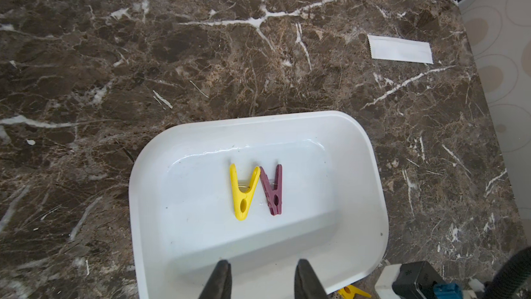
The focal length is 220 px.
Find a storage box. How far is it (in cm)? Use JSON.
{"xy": [142, 191], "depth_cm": 16.7}
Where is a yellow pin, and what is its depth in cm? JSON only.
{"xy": [243, 191], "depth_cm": 24.3}
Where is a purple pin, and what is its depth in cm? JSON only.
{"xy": [271, 191], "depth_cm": 25.1}
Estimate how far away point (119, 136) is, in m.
0.221
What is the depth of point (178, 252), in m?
0.218
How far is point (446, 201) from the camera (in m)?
0.370
